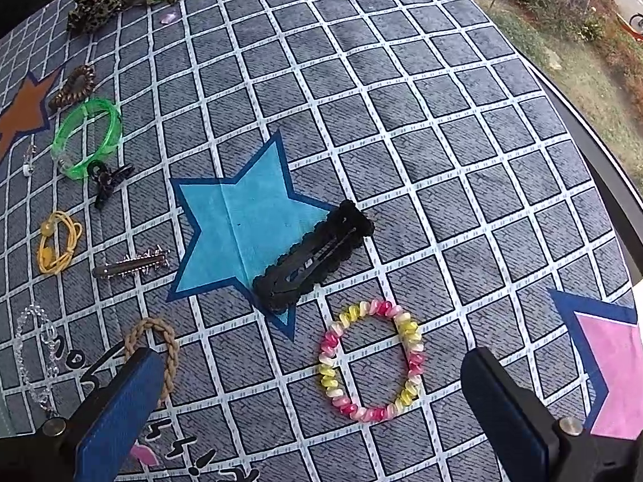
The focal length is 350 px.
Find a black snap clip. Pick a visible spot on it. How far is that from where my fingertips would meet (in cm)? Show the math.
Where the fingertips would meet: at (313, 348), depth ≈ 12.9 cm
Black snap clip: at (314, 255), depth ≈ 21.6 cm
Forward = object depth − fingertip depth = 21.6 − 12.9 = 8.7 cm
Right of the fingertips ≈ 0.1 cm
Down from the fingertips ≈ -3.4 cm
Straight-line distance = √(forward² + right² + down²) = √(8.7² + 0.1² + (-3.4)²) = 9.3 cm
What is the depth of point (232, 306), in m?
0.219
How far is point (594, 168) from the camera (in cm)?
55.5
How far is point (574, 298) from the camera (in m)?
0.197
